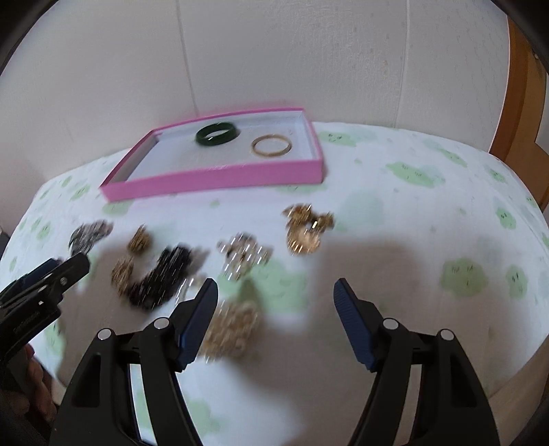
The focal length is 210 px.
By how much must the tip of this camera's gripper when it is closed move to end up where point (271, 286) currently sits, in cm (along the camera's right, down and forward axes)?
(-0.3, 0.4, 2.0)

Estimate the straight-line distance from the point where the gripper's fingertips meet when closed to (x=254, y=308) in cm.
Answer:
2.5

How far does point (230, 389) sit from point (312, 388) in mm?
50

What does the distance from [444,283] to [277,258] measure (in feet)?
0.487

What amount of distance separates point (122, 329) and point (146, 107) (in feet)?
1.310

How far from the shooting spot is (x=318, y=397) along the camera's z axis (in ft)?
0.314

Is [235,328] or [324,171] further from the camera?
[324,171]

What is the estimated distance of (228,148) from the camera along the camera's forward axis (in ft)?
0.957

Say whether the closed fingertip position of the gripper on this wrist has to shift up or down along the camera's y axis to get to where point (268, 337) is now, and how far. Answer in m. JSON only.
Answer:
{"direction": "down", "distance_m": 0.033}

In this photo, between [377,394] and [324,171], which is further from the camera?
[324,171]

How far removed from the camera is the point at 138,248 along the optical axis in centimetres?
17.5

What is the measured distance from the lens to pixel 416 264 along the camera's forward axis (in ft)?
0.487

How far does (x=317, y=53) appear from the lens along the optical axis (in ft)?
0.824

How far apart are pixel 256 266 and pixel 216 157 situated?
184mm

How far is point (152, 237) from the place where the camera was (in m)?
0.188

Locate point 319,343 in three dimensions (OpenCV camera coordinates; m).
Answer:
(0.029, 0.073, 0.119)

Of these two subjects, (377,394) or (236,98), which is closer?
(377,394)

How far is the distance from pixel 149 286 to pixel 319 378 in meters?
0.135

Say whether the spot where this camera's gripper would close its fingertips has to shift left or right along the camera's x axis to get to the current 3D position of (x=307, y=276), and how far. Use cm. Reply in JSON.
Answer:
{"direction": "right", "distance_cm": 2.4}

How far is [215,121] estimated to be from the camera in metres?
0.333

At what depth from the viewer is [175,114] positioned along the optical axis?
1.096 ft

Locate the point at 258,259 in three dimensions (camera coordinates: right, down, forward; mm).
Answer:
(-12, 22, 163)

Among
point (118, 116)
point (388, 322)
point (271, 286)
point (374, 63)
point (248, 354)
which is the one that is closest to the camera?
point (388, 322)

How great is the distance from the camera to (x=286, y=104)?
12.91 inches

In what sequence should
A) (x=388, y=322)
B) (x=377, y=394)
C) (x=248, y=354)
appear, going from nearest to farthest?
1. (x=377, y=394)
2. (x=388, y=322)
3. (x=248, y=354)

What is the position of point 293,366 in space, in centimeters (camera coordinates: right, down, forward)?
(1.2, 8.4, 11.1)

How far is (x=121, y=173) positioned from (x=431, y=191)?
17.44 inches
